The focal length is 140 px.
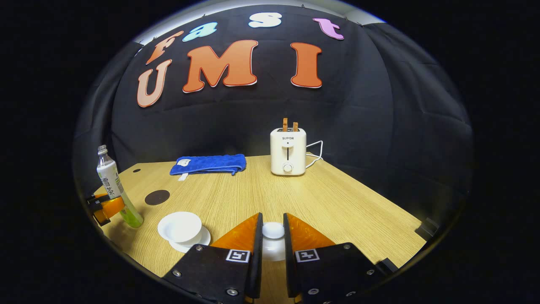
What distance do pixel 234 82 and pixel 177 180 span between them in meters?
0.537

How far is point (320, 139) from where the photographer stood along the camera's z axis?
73.0 cm

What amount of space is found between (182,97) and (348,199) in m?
0.815

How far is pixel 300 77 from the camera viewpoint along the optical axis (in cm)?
56.4

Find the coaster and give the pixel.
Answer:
(156, 197)

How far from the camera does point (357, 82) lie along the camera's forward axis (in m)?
0.576

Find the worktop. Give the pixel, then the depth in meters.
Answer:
(337, 202), 0.286 meters

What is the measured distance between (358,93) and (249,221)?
86.3 centimetres

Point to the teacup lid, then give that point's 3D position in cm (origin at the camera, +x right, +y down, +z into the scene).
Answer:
(273, 231), at (0.3, 8.3, 11.2)

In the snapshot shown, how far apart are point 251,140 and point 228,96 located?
0.893 ft

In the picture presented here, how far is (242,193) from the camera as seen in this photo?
0.358 meters

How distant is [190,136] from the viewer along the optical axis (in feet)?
1.957

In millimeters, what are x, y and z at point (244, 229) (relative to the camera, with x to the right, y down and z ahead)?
(-23, 76, 106)

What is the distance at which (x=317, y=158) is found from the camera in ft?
2.107

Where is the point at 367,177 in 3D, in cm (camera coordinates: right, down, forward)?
(58.3, 14.3, 64.3)

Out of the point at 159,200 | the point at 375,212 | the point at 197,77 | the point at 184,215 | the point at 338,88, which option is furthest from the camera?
the point at 338,88

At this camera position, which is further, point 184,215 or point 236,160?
point 236,160

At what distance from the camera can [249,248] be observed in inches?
2.95

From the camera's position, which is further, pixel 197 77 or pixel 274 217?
pixel 197 77

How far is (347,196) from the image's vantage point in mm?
309
